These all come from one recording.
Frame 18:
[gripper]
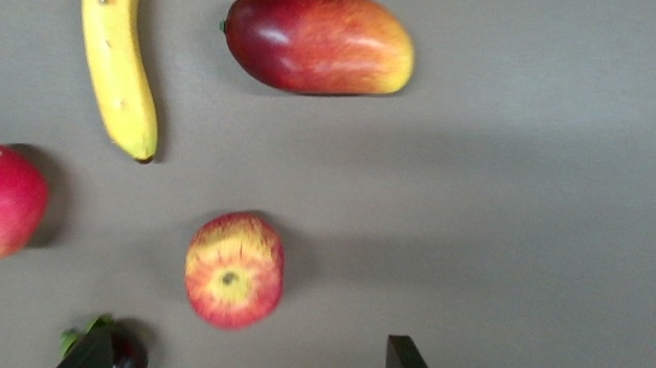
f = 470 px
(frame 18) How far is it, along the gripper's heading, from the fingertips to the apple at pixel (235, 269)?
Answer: 130 mm.
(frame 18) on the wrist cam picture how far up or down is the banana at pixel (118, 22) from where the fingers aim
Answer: Shift 154 mm up to line up.
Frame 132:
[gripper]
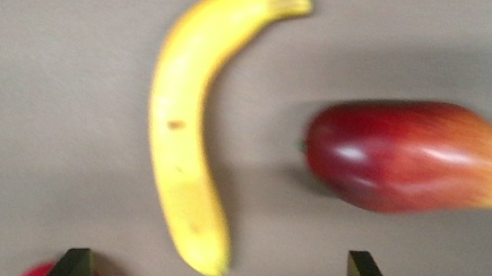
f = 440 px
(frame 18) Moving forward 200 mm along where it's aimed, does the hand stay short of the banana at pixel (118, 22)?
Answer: no
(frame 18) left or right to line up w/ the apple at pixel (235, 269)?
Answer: From what I can see, left.
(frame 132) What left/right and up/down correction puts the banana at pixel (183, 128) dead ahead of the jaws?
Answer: I'd say 28 mm left and 42 mm up.
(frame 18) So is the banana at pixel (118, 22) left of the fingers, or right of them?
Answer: My answer: left.
